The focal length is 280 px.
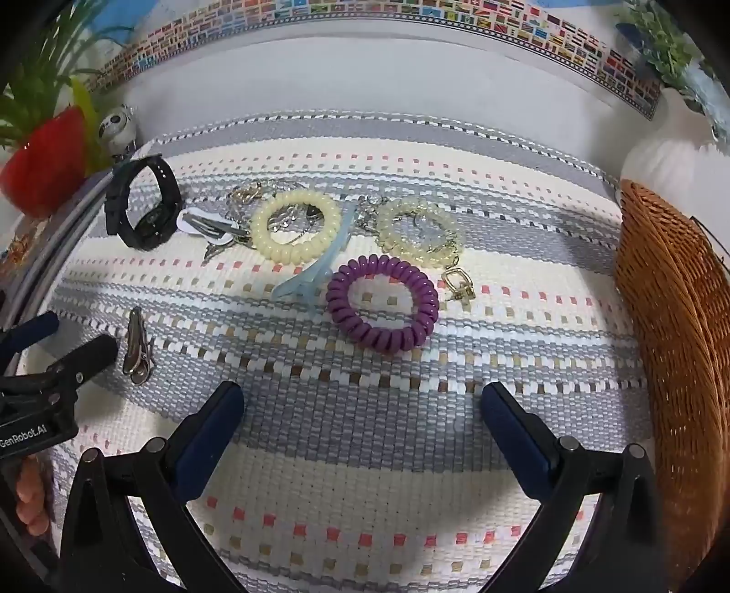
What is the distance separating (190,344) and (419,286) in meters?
0.120

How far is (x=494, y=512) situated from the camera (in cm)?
8.3

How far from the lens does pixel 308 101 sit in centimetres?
25.8

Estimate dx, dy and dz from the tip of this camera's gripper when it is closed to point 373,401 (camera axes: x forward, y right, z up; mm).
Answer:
(-17, 3, -4)

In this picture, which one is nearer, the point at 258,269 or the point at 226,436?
the point at 226,436

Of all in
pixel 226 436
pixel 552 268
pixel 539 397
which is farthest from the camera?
pixel 552 268

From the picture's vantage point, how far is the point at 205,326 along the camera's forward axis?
0.423ft

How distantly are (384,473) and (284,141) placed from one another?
0.266 metres

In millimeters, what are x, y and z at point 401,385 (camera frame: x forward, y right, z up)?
(116, 16, -35)

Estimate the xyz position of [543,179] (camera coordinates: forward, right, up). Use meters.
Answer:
(0.208, 0.170, 0.117)

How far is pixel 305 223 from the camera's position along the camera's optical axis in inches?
6.66

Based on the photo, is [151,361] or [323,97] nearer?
[151,361]

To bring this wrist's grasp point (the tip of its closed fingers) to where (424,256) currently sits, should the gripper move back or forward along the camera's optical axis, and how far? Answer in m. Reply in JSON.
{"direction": "forward", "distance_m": 0.024}

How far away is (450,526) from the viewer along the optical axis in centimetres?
8.2

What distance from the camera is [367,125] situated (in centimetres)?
23.1

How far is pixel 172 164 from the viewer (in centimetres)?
22.3

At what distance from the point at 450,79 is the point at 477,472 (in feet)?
1.087

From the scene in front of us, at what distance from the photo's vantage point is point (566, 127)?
21.3cm

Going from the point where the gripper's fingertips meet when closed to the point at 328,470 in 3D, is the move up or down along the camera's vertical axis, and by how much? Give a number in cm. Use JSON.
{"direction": "down", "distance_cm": 2.9}

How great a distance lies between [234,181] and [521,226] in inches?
8.85

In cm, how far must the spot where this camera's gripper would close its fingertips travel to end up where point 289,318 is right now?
4.7

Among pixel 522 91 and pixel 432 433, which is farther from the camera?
pixel 522 91

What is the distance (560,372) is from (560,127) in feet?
0.952

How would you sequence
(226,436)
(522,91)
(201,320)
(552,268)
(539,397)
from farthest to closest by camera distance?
(522,91) → (552,268) → (201,320) → (539,397) → (226,436)

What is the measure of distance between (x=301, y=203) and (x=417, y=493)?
0.554 ft

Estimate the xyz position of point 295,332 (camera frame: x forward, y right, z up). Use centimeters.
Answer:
(12.9, -3.2, -1.4)

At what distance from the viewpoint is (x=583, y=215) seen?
18.8cm
